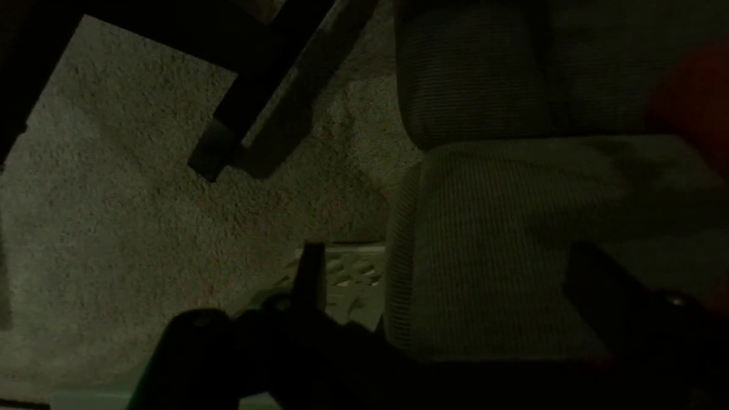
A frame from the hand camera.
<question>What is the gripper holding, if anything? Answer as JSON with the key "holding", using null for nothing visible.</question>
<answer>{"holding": null}</answer>
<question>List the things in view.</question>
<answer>Carpet, ribbed cushions, black legs, pale perforated object, red object, gripper</answer>
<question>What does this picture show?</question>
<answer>A dim view down at a carpeted floor beside ribbed grey cushions, with dark legs at the top left and black gripper parts at the bottom.</answer>
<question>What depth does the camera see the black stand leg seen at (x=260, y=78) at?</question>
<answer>Roughly 95.3 cm.</answer>
